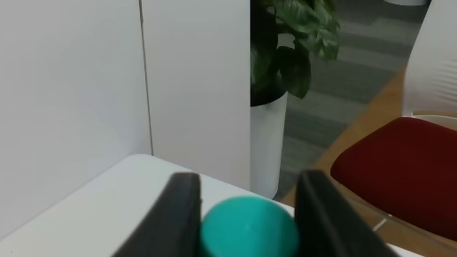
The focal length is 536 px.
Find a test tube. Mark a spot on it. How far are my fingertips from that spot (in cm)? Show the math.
Where the fingertips would meet: pixel (250, 208), depth ≈ 12.4 cm
Test tube: pixel (246, 242), depth ≈ 10.7 cm
Forward = object depth - fingertip depth = 10.7 - 12.4 = -1.7 cm
Right of the fingertips ≈ -0.1 cm
Down from the fingertips ≈ 0.3 cm
Straight-line distance = √(forward² + right² + down²) = √((-1.7)² + (-0.1)² + 0.3²) = 1.7 cm
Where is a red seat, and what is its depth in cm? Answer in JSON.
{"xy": [435, 172], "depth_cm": 127.1}
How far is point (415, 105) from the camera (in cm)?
153.6
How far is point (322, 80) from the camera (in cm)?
294.9
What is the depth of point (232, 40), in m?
1.066
